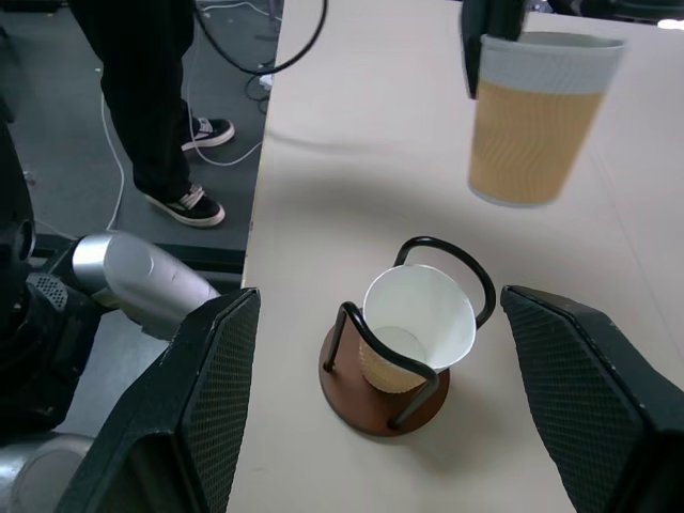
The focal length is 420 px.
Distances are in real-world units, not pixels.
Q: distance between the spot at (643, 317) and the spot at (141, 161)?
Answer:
Around 40.5 in.
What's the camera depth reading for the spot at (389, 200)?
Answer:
The camera is 16.9 in from the spot at (389, 200).
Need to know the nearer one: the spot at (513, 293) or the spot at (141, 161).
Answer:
The spot at (513, 293), by the look of it.
